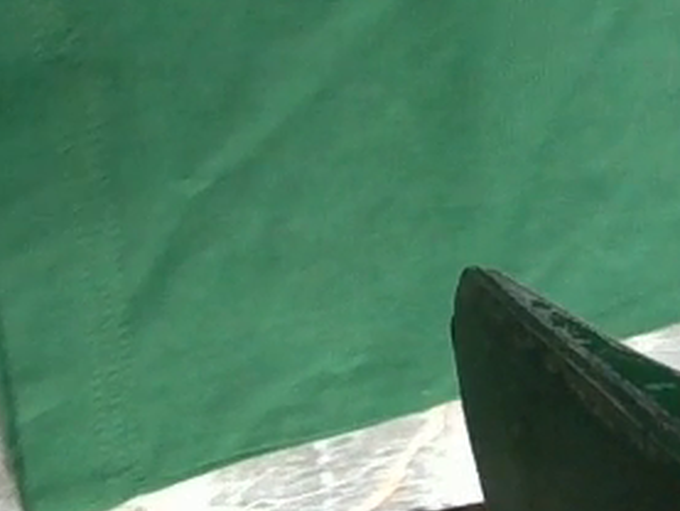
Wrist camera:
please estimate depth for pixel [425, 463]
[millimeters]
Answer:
248 millimeters.
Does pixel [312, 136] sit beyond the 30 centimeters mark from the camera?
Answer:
Nope.
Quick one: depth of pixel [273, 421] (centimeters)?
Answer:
22.2 centimeters.
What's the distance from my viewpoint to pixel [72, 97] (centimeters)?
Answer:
17.5 centimeters.
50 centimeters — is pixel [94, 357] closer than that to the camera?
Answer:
Yep.
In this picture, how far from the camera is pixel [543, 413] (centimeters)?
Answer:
12.0 centimeters.
